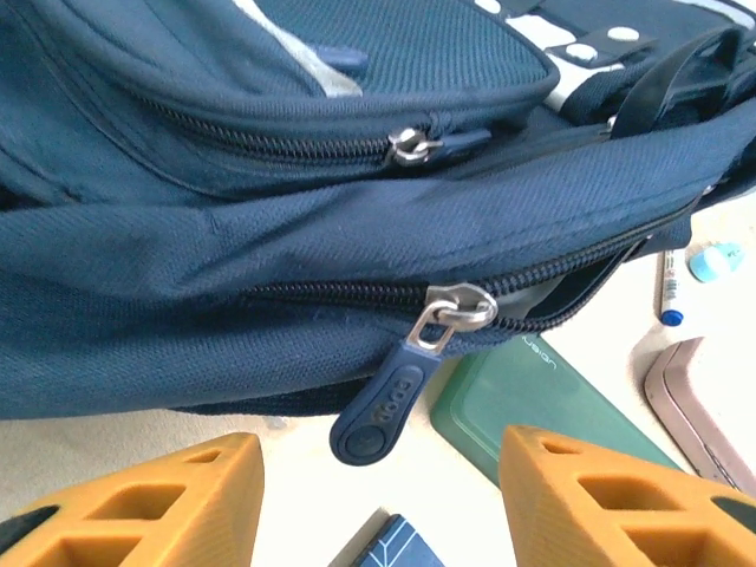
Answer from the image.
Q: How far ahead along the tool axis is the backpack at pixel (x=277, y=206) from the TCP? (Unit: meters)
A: 0.017 m
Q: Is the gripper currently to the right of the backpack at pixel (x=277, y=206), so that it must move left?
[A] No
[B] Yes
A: B
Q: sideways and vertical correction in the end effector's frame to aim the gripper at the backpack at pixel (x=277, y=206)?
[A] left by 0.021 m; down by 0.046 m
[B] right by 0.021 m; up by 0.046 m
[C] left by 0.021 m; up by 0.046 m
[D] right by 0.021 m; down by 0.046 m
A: C
